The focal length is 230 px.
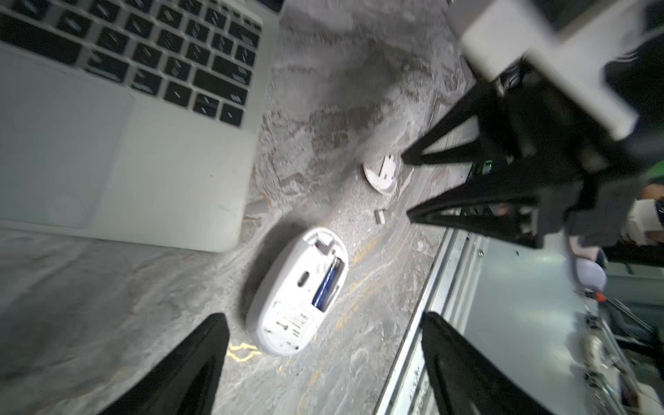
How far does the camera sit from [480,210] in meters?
0.17

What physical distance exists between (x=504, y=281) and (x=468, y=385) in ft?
1.40

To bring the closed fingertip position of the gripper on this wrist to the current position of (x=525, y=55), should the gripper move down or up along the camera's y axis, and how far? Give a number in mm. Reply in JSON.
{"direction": "up", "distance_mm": 103}

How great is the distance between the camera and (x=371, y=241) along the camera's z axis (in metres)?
0.25

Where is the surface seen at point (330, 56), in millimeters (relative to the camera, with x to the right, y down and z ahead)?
(4, -148, 262)

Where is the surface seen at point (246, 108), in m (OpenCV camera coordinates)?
(-0.068, -0.069, 0.195)

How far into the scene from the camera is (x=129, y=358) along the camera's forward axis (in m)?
0.14

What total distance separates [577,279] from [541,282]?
237 millimetres

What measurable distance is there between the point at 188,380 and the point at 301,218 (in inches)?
5.91

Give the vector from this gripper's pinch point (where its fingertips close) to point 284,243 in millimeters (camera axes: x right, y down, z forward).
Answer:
(-37, -12, 107)

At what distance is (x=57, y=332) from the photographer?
5.03 inches

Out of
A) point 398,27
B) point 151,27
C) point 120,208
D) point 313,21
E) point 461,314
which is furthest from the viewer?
point 398,27

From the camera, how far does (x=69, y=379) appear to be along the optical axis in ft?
0.42

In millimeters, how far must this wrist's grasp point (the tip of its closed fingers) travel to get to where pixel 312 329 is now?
98

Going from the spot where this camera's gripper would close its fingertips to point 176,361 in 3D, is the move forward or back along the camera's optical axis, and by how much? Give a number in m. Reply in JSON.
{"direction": "back", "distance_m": 0.027}

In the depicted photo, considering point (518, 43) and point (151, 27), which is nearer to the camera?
point (518, 43)

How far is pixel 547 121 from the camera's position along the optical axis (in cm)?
12.7

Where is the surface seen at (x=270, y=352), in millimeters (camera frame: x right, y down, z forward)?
(-40, 106, 168)

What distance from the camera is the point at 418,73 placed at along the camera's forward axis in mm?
348

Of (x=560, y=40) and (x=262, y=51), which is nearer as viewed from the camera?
(x=560, y=40)

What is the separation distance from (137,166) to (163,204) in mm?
27

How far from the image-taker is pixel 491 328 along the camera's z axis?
0.35m

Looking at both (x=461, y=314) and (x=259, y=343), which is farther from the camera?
(x=461, y=314)

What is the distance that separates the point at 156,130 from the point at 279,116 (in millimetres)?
98

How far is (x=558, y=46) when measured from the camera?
0.289 feet

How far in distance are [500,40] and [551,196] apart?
0.08 m

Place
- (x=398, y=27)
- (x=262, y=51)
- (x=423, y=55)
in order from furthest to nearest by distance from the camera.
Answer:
(x=423, y=55)
(x=398, y=27)
(x=262, y=51)
